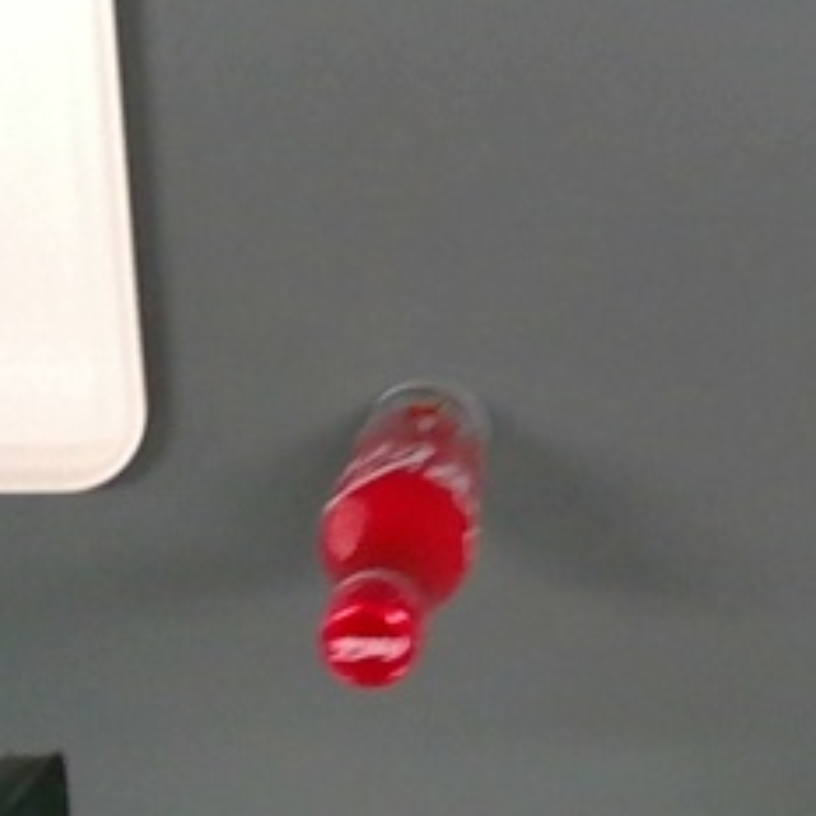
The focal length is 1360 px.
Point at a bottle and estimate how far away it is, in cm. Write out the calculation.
Position in the image: (400, 520)
Opposite edges: (324, 523), (473, 548)
Span in the image = sqrt((473 - 324)^2 + (548 - 523)^2) = 151 px
Real span ≈ 4.9 cm
Distance from the camera = focal length * real span / span in the image = 1360 * 4.9 / 151 = 44.1 cm
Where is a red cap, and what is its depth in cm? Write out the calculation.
Position in the image: (369, 635)
Opposite edges: (359, 683), (387, 570)
Span in the image = sqrt((387 - 359)^2 + (683 - 570)^2) = 116 px
Real span ≈ 3.3 cm
Distance from the camera = focal length * real span / span in the image = 1360 * 3.3 / 116 = 38.7 cm
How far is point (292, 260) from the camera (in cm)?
54.5
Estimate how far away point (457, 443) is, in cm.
49.6
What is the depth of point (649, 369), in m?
0.556
